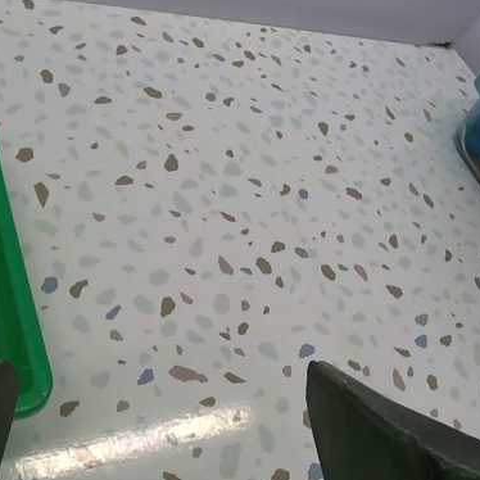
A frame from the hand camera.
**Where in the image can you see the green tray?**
[18, 285]

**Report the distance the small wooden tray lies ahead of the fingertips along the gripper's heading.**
not visible

